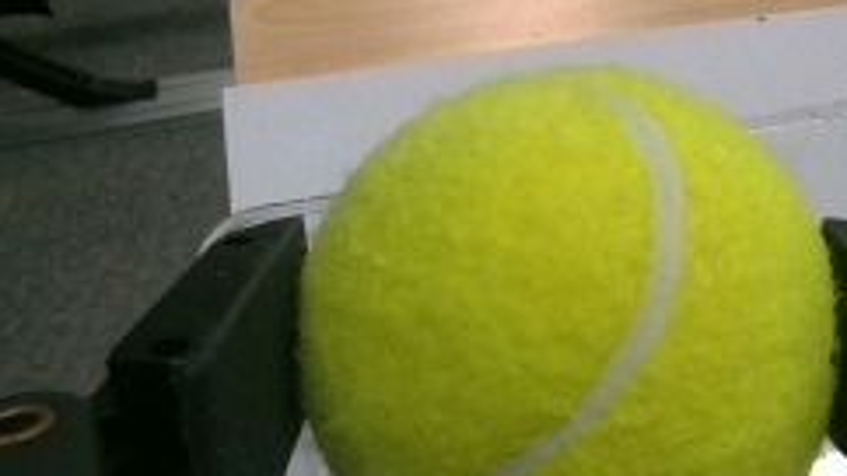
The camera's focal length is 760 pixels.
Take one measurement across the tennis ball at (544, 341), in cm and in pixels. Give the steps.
Actual size ≈ 6.5 cm
Endpoints: (302, 341), (831, 341)
Apparent size = 831 − 302 = 529 px
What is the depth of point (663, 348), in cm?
8.0
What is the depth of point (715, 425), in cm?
8.2
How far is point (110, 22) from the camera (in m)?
1.312
